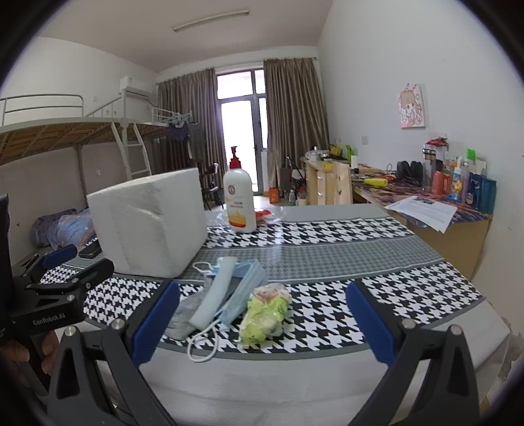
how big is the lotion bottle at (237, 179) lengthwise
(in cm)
19.0 centimeters
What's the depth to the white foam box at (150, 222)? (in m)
0.258 meters
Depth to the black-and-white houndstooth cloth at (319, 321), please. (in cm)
20.1 centimeters
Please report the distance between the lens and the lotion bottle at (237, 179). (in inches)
16.1 inches
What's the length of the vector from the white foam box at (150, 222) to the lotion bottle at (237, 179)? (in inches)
8.2 inches
